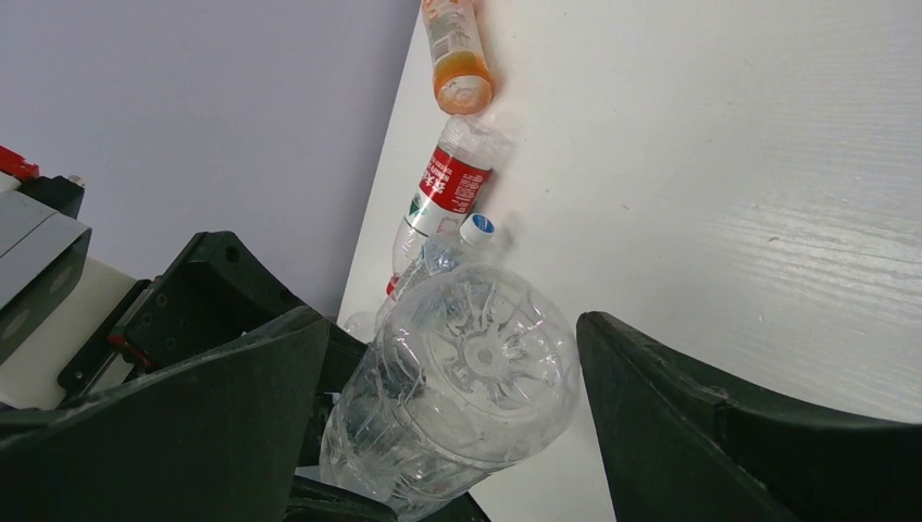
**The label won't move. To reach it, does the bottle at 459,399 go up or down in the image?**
up

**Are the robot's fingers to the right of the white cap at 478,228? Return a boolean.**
False

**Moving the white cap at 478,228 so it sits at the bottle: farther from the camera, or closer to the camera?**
closer

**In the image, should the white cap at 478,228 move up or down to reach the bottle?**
down

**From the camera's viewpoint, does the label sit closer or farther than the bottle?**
farther

